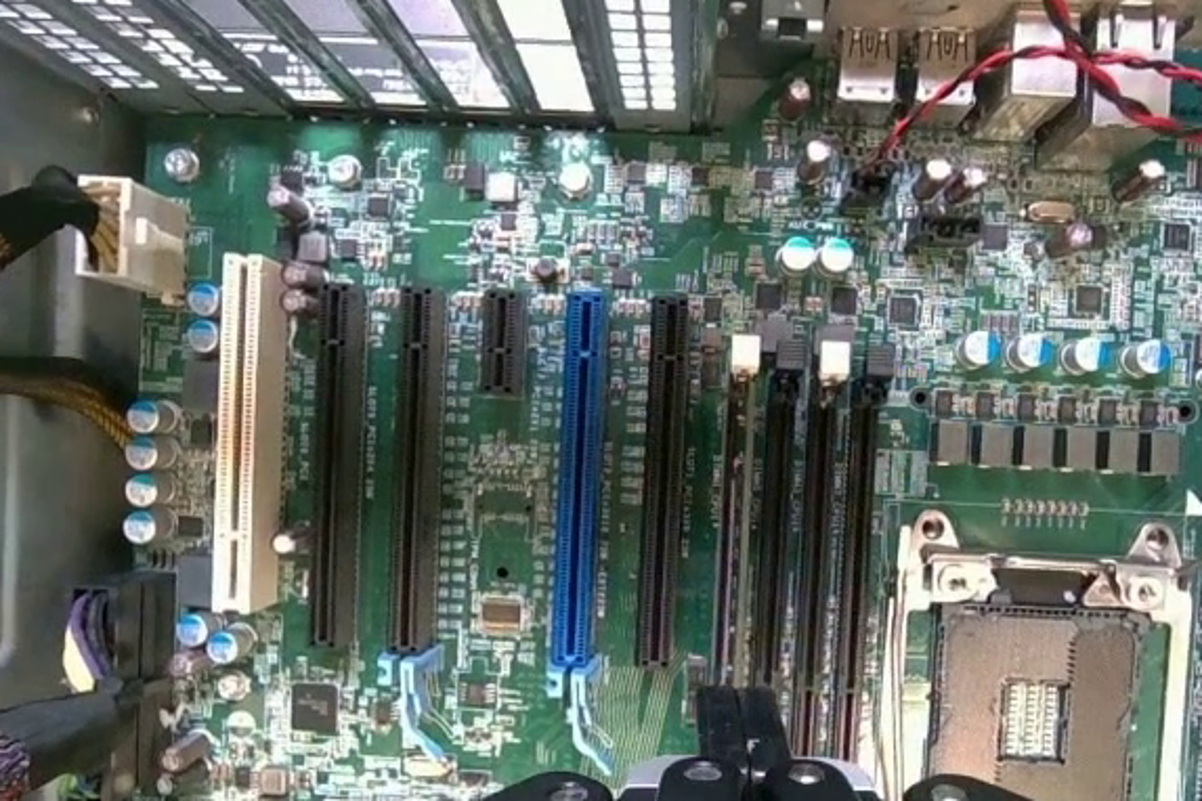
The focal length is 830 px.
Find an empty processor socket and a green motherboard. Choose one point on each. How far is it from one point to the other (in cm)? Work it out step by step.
Empty processor socket: at (1041, 686), depth ≈ 20.6 cm
Green motherboard: at (523, 506), depth ≈ 21.0 cm
Difference in the image plane ≈ 13.8 cm
Depth difference = 21.0 - 20.6 = 0.4 cm
Distance = sqrt(difference in the image plane^2 + depth difference^2) = sqrt(13.8^2 + 0.4^2) = 13.8 cm
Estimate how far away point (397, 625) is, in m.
0.202
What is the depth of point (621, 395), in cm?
20.8
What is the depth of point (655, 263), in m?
0.207
